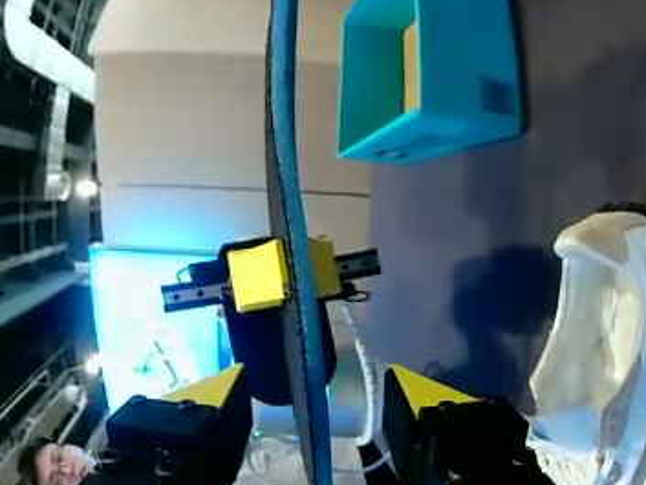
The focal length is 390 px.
Which is more close to camera, the spot at column 55, row 161 or the spot at column 229, row 238?
[A] the spot at column 229, row 238
[B] the spot at column 55, row 161
[A] the spot at column 229, row 238

which one is more distant the spot at column 33, row 57 or the spot at column 429, row 85
[A] the spot at column 33, row 57
[B] the spot at column 429, row 85
[A] the spot at column 33, row 57

how far apart the spot at column 55, row 161 and the spot at column 33, row 57
[A] 328 cm
[B] 132 cm
[C] 208 cm
[C] 208 cm

please estimate depth for the spot at column 522, row 123
[A] 40 cm
[B] 77 cm
[A] 40 cm

In this image, which is closer: the spot at column 451, row 48 or the spot at column 617, row 11?
[A] the spot at column 451, row 48
[B] the spot at column 617, row 11
[B] the spot at column 617, row 11

